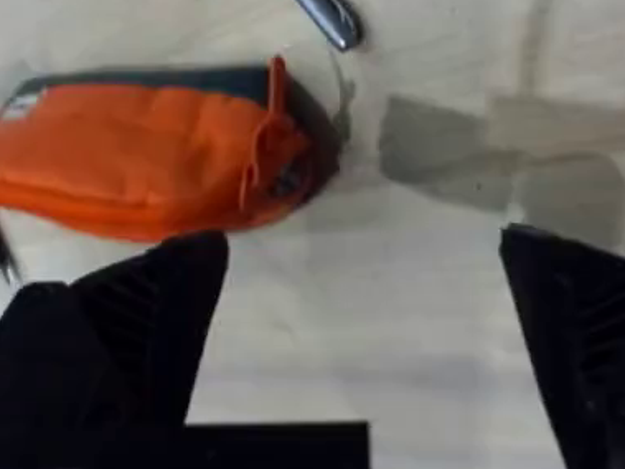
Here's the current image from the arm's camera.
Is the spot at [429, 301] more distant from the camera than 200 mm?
Yes
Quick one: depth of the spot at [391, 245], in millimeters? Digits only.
303
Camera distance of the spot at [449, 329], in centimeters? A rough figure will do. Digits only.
30
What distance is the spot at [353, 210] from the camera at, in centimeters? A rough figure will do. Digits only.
31
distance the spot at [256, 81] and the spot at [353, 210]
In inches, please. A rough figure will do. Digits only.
3
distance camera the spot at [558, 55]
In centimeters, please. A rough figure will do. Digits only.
23
